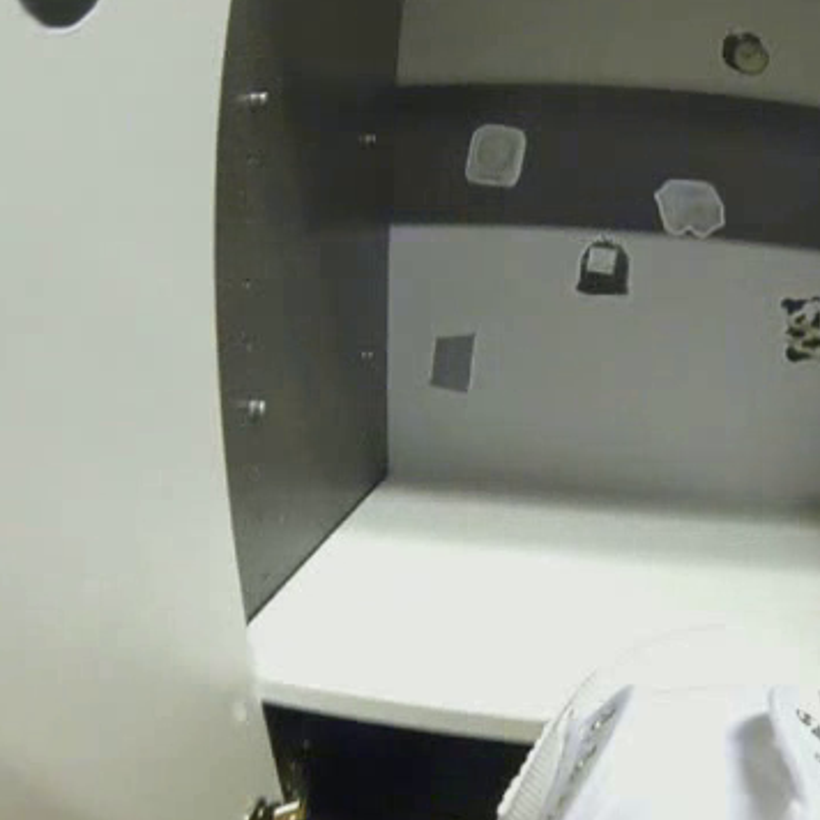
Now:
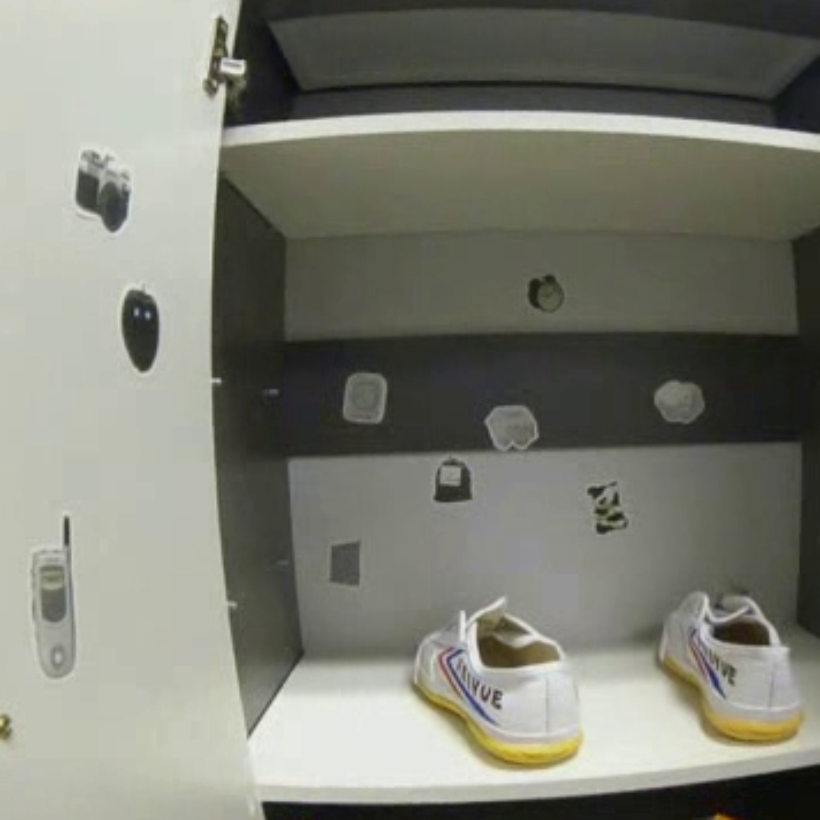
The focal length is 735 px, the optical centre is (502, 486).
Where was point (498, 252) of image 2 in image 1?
[687, 0]
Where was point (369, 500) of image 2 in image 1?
[490, 284]
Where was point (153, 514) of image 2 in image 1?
[63, 258]
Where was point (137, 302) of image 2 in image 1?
out of view
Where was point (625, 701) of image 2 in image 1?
[797, 604]
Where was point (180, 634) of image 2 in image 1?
[115, 459]
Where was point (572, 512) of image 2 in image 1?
[758, 328]
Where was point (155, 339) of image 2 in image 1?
out of view
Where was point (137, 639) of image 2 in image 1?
out of view
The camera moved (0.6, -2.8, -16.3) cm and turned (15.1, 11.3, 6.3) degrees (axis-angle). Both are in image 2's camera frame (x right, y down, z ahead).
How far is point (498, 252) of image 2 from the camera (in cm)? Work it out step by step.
Same point in image 1: (687, 0)
Lens distortion: too large to triangulate
Estimated depth ≈ 64.2 cm
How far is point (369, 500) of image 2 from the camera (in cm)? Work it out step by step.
Same point in image 1: (490, 284)
Lens distortion: too large to triangulate
Estimated depth ≈ 66.5 cm
